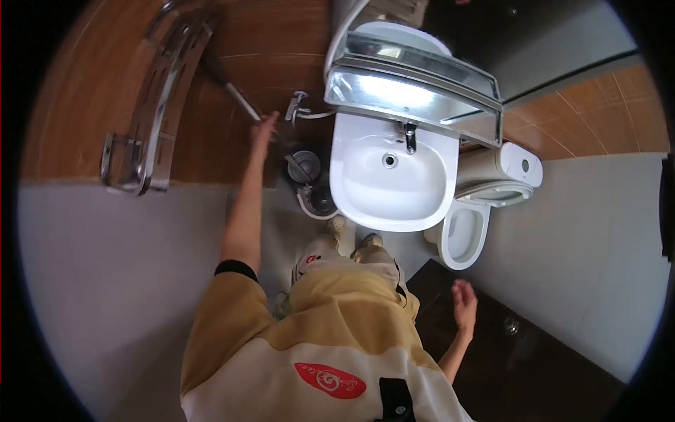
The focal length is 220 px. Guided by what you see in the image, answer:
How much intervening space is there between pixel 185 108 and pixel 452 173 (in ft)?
2.690

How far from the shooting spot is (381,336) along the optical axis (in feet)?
1.008

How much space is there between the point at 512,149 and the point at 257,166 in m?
0.925

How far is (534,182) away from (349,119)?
2.800 ft

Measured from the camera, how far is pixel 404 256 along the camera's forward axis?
58.54 inches

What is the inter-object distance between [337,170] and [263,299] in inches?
17.99

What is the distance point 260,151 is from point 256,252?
9.35 inches

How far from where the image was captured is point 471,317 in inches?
17.11

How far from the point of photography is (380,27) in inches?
23.33

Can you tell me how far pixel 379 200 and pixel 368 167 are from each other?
5.36 inches

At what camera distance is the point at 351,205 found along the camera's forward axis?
0.689 metres

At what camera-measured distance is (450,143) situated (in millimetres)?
676

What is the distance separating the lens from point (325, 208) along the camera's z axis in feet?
4.365

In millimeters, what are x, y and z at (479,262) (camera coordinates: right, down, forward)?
(766, 322, 1061)

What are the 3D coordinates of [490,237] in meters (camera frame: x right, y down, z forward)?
(0.837, 0.180, 1.063)

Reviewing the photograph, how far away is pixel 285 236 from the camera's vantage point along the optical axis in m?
1.306

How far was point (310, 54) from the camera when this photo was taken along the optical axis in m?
0.422

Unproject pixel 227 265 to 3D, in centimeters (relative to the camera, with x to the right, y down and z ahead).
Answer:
(-18.8, 9.0, 29.0)
